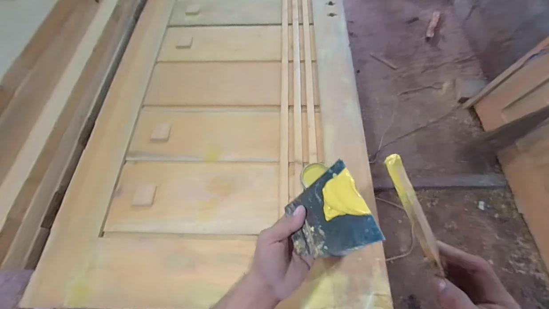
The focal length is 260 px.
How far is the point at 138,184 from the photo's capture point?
75.5 centimetres

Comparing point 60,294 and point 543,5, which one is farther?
point 543,5

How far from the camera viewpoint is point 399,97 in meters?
1.96

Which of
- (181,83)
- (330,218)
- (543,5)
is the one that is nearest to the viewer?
(330,218)

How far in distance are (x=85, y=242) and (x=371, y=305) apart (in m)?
0.74

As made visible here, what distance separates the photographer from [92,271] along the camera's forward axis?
2.150ft

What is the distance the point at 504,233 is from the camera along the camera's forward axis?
60.33 inches

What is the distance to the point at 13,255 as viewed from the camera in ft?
2.01

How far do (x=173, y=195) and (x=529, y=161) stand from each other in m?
1.95

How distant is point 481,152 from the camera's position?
176.7cm

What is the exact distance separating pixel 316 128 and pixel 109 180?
647 mm

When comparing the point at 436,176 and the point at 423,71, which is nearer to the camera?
the point at 436,176

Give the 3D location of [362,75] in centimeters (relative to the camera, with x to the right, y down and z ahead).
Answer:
(74.4, -66.6, 216.0)

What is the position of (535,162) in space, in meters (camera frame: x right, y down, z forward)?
(1.504, 0.045, 1.477)

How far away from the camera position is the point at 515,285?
1.44 meters

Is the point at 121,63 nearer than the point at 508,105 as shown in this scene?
Yes

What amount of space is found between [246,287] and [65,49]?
96.1 centimetres

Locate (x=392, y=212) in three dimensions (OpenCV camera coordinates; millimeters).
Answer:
(730, 359, 1584)

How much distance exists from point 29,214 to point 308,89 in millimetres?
883

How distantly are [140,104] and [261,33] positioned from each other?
557mm

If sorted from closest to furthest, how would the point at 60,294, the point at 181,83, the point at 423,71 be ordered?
the point at 60,294 < the point at 181,83 < the point at 423,71

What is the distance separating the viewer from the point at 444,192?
165.4 cm

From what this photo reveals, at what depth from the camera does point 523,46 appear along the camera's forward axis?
164.4 cm
